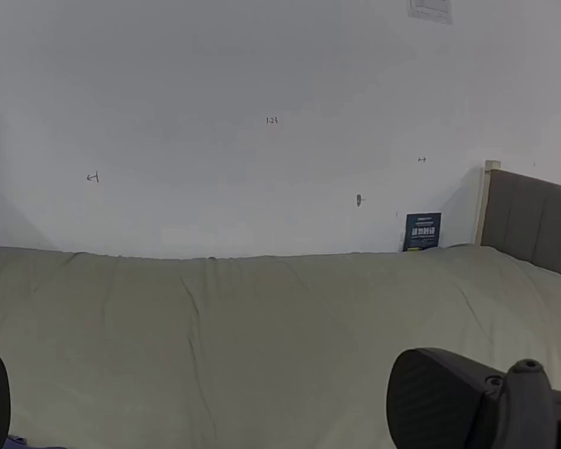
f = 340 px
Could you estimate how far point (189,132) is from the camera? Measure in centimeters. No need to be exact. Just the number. 109
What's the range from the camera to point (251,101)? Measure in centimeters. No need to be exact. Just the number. 110
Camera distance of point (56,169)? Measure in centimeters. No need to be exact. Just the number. 103
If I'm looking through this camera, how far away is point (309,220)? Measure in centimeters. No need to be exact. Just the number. 125
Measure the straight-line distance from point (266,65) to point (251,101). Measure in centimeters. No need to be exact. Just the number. 14
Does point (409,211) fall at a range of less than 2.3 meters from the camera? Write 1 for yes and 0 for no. 1
